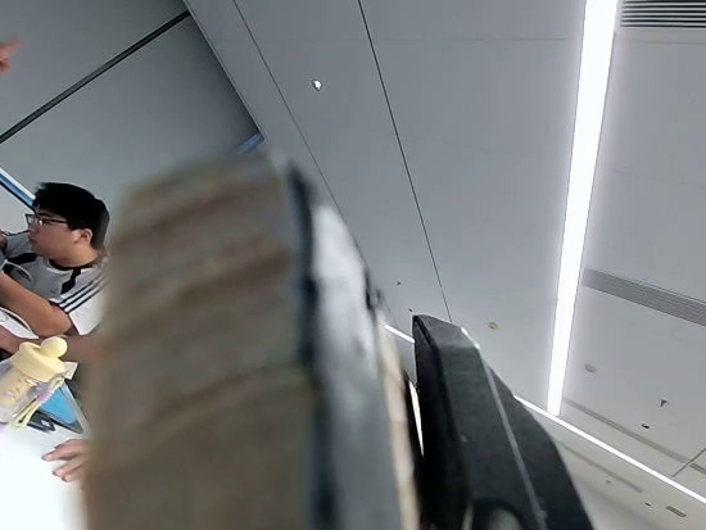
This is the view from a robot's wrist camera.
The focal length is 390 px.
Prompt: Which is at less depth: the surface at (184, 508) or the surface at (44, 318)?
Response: surface at (184, 508)

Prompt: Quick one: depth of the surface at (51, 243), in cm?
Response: 116.8

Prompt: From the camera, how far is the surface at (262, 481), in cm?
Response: 5.8

